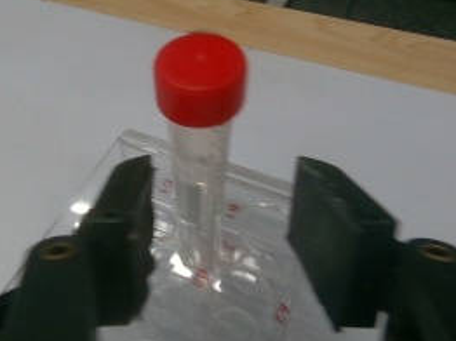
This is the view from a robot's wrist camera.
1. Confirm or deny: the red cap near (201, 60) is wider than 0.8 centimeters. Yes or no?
yes
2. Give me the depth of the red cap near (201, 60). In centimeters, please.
8.1 centimeters
